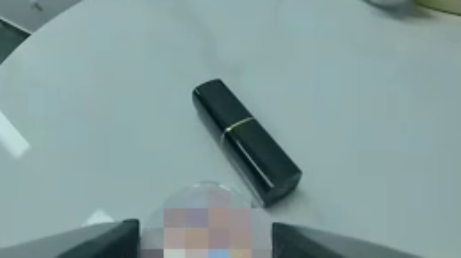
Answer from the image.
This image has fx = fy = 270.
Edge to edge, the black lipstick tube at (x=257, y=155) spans 2.2 cm.
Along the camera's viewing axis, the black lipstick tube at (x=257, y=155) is 12.0 cm out.
